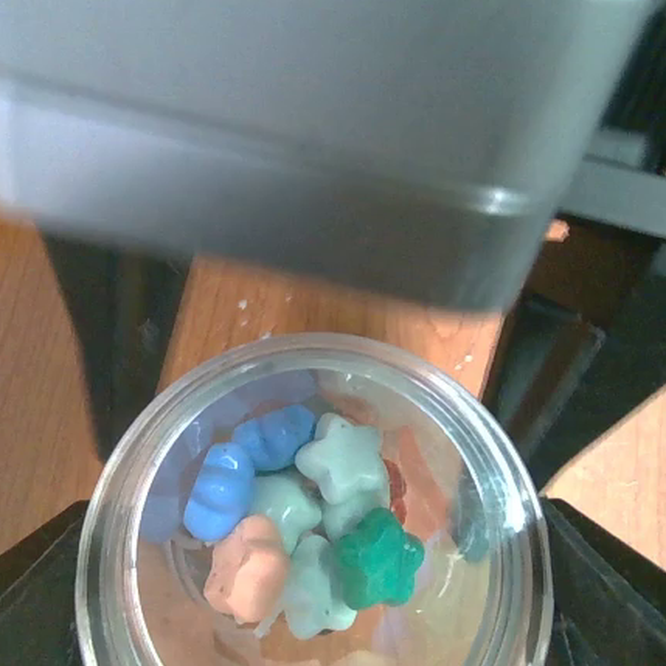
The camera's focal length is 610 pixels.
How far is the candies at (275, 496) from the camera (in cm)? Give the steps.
Actual span ≈ 1.9 cm
Edges: (257, 478), (310, 531)
Span in the image = √((310 − 257)² + (531 − 478)²) = 75 px
Distance = focal length × actual span / span in the image = 610 × 1.9 / 75 = 15.5 cm
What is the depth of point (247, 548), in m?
0.14
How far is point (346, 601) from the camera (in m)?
0.14
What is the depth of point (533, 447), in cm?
11.9
